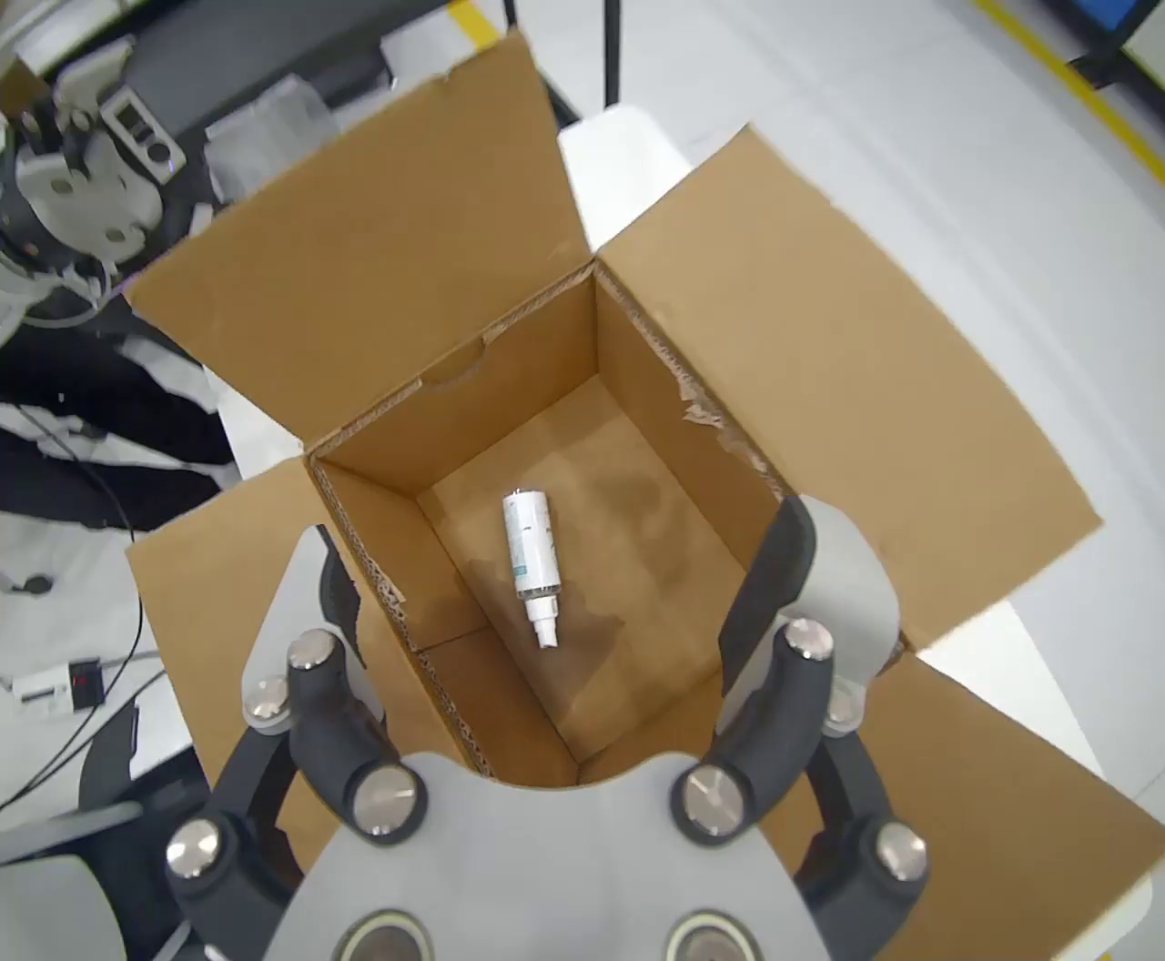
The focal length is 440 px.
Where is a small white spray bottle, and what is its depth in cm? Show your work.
Pixel: (528, 550)
Endpoints: (523, 490), (547, 648)
Size in the image = √((547 - 523)² + (648 - 490)²) = 160 px
Actual size ≈ 13.3 cm
Depth = focal length · actual size / size in the image = 440 · 13.3 / 160 = 36.6 cm
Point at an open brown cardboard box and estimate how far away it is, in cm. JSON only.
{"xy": [819, 363], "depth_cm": 24.2}
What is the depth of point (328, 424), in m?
0.282
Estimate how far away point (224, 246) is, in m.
0.194
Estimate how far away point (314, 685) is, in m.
0.074
